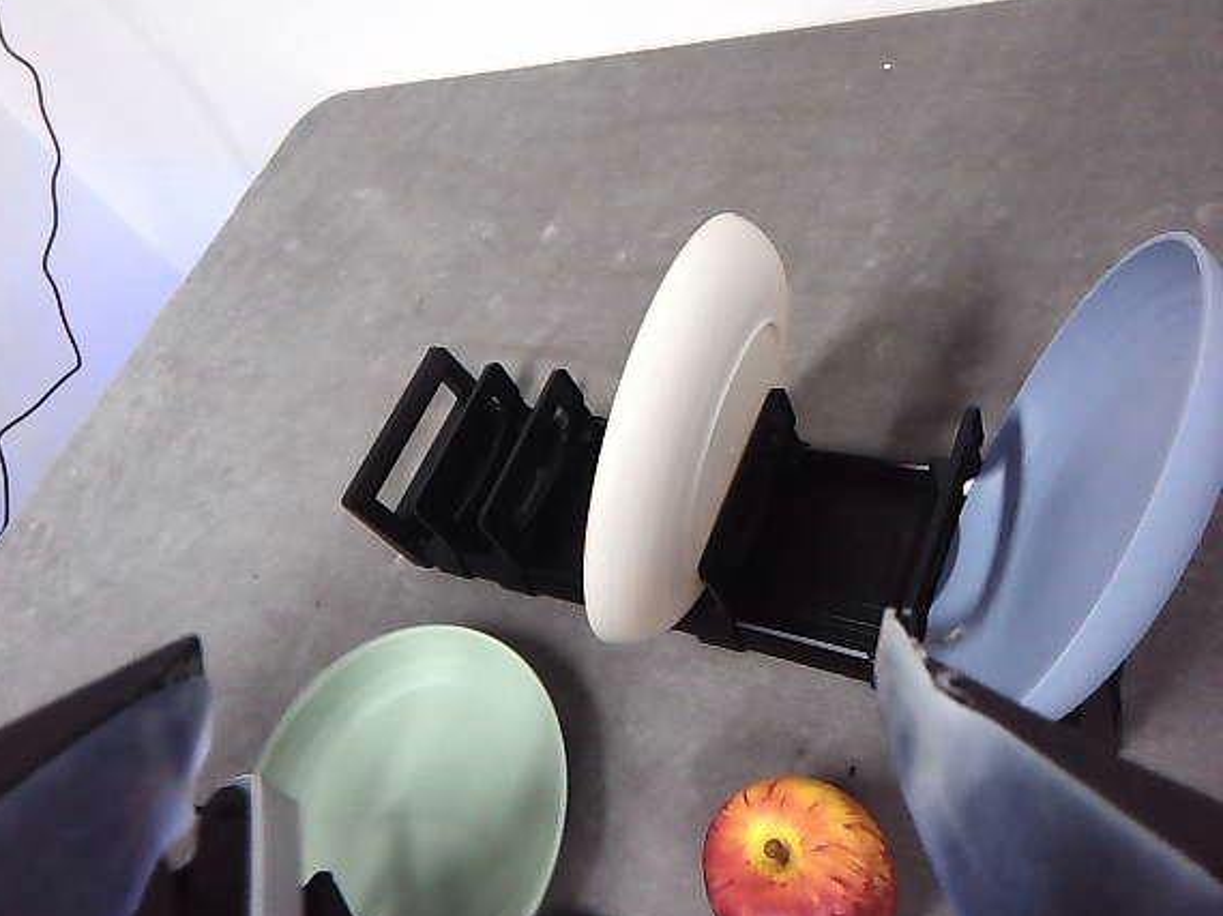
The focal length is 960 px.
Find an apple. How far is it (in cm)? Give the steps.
Position in the image: (797, 854)
Edges: (704, 875), (893, 875)
Apparent span = 893 − 704 = 189 px
Real span ≈ 7.1 cm
Distance from the camera = focal length × real span / apparent span = 960 × 7.1 / 189 = 36.1 cm
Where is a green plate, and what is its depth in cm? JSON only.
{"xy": [419, 754], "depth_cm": 53.8}
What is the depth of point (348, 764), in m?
0.554
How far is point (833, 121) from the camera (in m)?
0.664
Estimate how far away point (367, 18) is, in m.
0.935
